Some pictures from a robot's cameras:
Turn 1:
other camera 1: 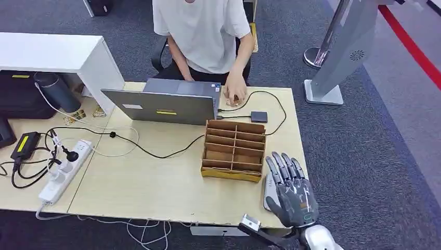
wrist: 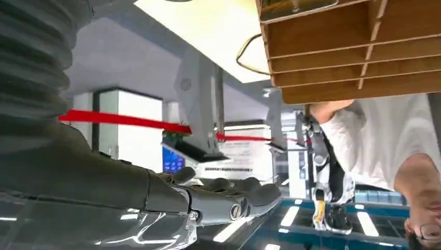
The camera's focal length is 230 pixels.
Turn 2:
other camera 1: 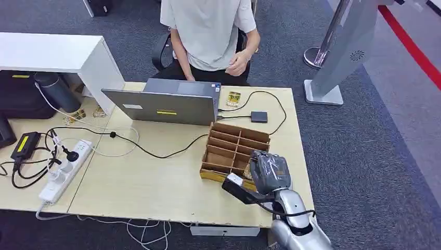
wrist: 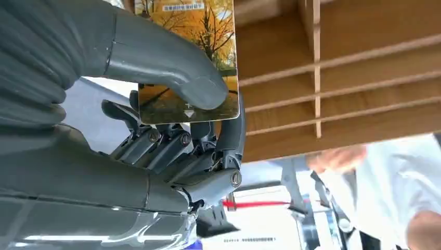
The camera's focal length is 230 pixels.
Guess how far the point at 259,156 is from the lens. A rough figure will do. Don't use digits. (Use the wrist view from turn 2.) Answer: nine inches
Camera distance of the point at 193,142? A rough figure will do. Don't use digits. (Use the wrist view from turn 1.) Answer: fifty-nine inches
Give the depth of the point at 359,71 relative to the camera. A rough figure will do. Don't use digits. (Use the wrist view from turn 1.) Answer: ten inches
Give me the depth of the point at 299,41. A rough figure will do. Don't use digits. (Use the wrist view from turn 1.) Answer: ten inches
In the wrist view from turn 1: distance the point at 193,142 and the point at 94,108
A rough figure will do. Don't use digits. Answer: one hundred one inches
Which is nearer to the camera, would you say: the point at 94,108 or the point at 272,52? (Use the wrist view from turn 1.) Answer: the point at 272,52
